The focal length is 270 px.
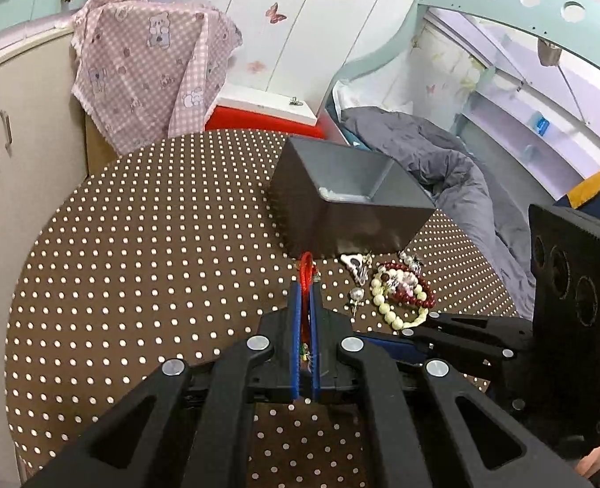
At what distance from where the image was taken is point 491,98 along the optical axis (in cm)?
149.1

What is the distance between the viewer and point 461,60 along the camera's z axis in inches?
55.75

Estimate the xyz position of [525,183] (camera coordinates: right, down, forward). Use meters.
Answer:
(1.466, -0.359, 1.301)

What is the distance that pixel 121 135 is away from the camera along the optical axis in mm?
781

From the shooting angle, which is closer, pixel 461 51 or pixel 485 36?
pixel 485 36

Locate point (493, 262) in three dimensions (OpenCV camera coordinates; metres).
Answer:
(0.600, 0.069, 0.699)

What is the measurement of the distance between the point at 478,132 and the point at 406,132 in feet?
3.016

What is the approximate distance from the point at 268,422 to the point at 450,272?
274 millimetres

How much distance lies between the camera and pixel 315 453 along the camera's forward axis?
0.419ft

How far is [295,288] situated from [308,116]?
144.2cm

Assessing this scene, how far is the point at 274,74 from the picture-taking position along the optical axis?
1.402m

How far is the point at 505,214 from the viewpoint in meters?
1.048

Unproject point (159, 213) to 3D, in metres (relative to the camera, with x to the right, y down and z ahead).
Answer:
(-0.117, -0.023, 0.206)

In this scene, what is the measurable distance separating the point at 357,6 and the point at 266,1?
53.6 centimetres

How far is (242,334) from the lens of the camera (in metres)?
0.168

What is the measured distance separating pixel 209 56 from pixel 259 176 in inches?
35.09

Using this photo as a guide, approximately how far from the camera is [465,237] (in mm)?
392

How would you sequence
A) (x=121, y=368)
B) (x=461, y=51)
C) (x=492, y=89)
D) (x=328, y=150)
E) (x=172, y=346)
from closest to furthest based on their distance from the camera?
(x=121, y=368) < (x=172, y=346) < (x=328, y=150) < (x=461, y=51) < (x=492, y=89)

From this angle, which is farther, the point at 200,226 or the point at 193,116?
the point at 193,116

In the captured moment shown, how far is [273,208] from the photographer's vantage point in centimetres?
26.2

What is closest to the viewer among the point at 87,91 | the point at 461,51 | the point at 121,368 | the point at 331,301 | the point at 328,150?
the point at 121,368

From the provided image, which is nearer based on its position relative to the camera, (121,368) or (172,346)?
(121,368)

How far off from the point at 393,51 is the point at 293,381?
1885 mm
